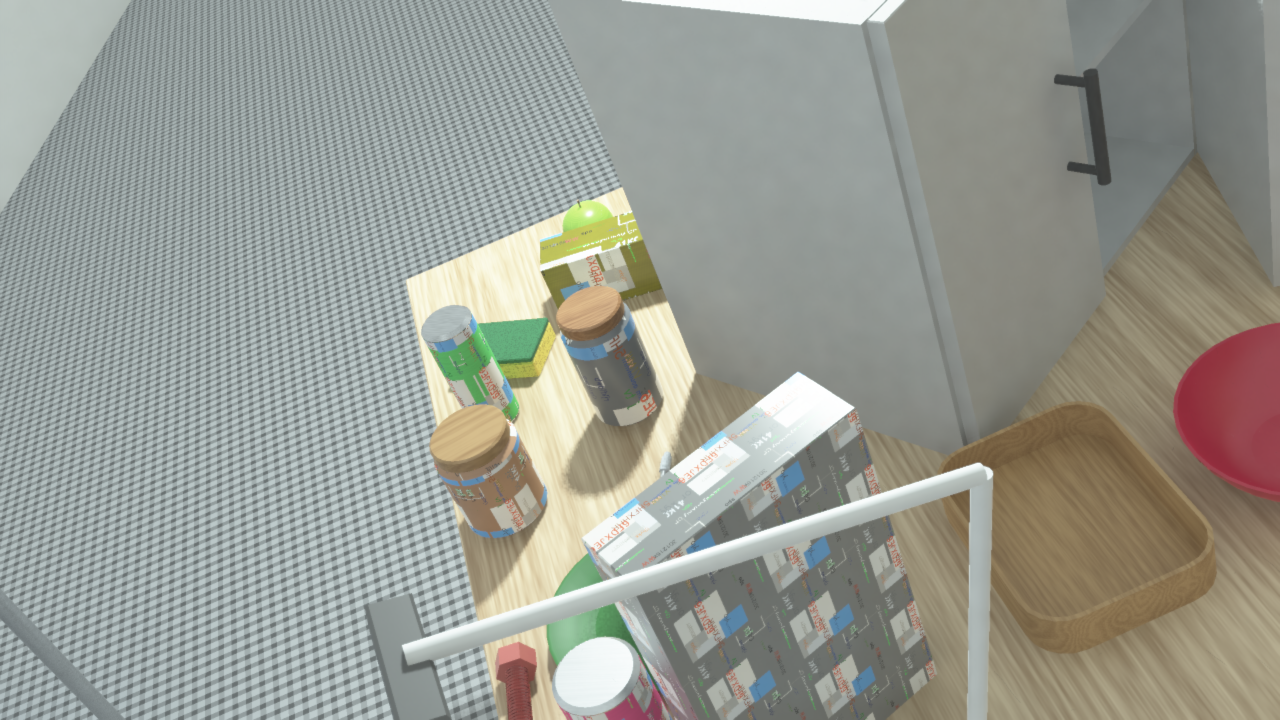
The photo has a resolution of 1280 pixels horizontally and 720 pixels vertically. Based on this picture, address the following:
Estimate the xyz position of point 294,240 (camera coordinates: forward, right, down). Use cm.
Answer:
(329.4, -81.8, -28.3)

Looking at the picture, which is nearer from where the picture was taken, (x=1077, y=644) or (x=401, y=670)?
(x=401, y=670)

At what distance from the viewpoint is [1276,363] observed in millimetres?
1118

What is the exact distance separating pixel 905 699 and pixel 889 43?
0.47m

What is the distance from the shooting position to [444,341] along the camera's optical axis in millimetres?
1322

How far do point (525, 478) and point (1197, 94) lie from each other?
728 millimetres

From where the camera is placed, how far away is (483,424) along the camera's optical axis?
1.25 meters

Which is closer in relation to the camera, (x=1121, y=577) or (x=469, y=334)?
(x=1121, y=577)

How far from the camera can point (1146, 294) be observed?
4.122ft

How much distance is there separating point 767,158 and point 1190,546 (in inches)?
17.00

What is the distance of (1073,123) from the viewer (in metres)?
1.14

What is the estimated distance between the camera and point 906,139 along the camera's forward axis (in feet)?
3.18

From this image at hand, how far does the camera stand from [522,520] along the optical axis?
1.27 metres

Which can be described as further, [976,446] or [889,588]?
[976,446]

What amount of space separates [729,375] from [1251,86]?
0.52 metres

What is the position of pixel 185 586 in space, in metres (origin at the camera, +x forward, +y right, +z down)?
(2.488, -0.813, 0.405)

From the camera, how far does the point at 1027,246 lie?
1.13 meters
